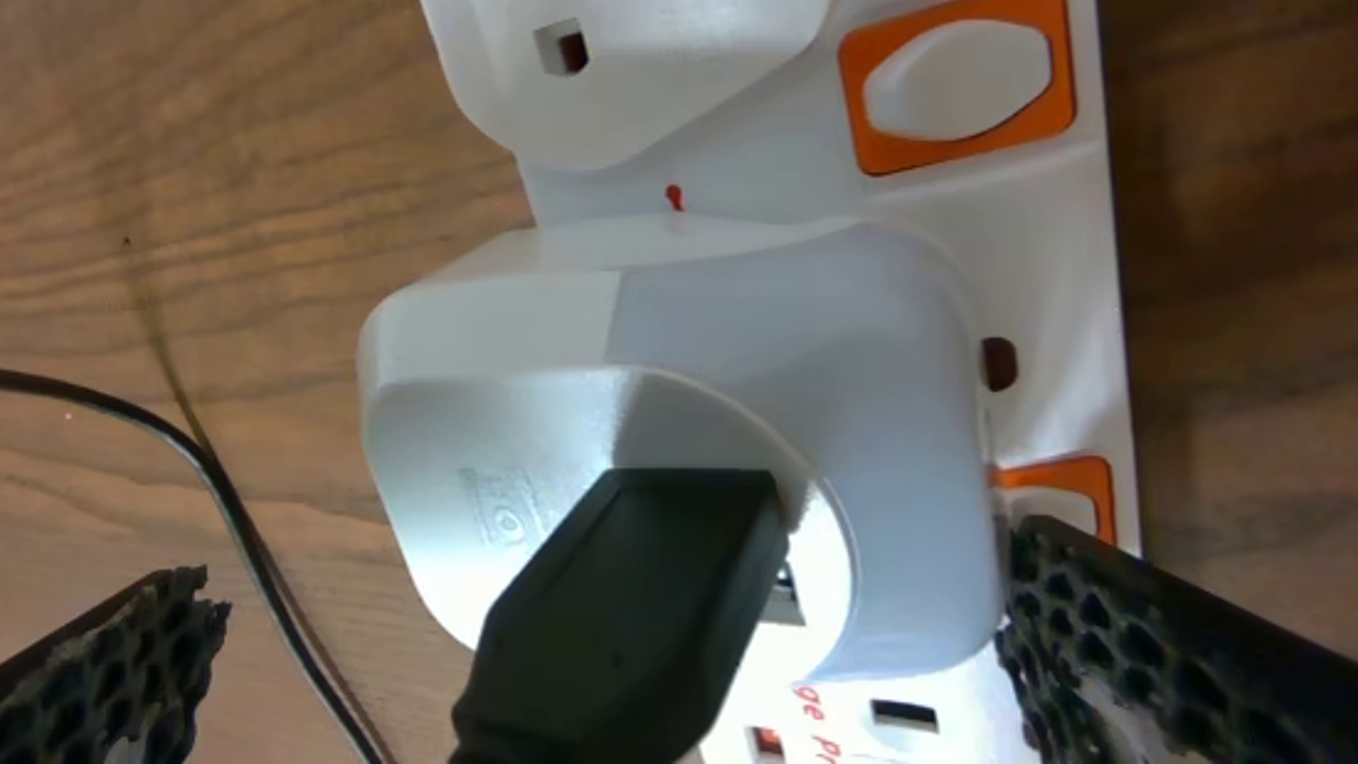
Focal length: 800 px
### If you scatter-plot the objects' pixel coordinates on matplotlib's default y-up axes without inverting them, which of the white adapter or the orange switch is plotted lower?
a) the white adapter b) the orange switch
b

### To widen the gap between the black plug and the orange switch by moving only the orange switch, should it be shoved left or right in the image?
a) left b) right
b

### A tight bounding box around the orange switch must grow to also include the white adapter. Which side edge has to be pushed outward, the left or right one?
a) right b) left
b

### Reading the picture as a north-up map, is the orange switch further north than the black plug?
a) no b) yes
b

